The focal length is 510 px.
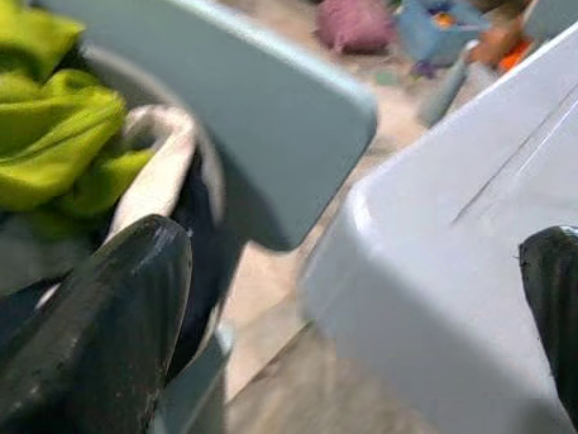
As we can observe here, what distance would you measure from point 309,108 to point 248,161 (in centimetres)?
7.7

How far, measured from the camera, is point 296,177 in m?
0.429

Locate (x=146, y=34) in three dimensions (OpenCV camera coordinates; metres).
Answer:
(-0.118, -0.151, 0.425)

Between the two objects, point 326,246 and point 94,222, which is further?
point 94,222

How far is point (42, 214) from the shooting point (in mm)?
325

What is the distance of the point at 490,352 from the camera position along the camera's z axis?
0.349 feet

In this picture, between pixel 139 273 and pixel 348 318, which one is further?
pixel 348 318

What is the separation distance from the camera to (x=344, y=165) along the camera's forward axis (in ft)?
1.328

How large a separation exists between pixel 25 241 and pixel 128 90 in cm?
14.8

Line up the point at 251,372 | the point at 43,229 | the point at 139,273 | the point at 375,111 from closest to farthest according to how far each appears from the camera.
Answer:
the point at 139,273
the point at 43,229
the point at 375,111
the point at 251,372

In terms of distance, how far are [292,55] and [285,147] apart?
0.244 feet

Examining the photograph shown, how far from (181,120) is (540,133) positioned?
24.1cm

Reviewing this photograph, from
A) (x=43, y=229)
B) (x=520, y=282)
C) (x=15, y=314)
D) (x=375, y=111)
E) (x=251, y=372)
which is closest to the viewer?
(x=520, y=282)

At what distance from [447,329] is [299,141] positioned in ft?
1.029

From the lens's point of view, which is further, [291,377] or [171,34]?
[291,377]

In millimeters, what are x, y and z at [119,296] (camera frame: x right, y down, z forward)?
(-23, 11, 71)

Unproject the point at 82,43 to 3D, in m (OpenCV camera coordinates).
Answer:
(-0.174, -0.147, 0.436)

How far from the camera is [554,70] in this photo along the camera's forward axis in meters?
0.232

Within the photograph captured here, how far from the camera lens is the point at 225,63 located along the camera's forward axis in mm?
410

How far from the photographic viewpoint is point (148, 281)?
8.2cm

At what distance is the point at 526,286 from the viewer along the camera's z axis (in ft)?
0.371

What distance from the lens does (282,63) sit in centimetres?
39.1

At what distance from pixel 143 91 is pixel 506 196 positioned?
33.1 cm
